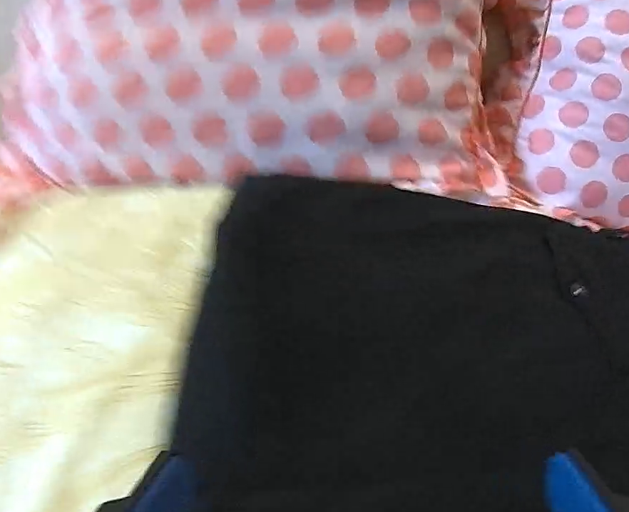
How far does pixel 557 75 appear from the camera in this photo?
36.2 cm

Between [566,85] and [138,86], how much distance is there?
0.39 m

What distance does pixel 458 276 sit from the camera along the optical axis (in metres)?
0.23

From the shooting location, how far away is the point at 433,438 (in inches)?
6.44

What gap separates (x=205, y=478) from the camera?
14.6 cm

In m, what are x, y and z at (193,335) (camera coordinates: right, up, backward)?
(-0.056, -0.035, -0.192)

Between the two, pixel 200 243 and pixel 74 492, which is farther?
pixel 200 243

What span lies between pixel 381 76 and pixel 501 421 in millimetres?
280

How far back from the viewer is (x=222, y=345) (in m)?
0.18

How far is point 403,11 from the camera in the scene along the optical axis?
320mm

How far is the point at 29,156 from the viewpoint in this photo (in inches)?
14.75

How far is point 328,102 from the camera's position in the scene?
1.115ft

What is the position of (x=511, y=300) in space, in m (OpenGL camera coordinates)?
(0.110, -0.023, -0.224)

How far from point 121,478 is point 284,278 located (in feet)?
0.40

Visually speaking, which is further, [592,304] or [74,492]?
[592,304]

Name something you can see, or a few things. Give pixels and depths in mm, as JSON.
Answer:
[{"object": "pale yellow bedspread", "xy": [16, 368], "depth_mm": 190}]

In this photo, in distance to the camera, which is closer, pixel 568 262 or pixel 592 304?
pixel 592 304

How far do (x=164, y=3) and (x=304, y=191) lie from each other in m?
0.22
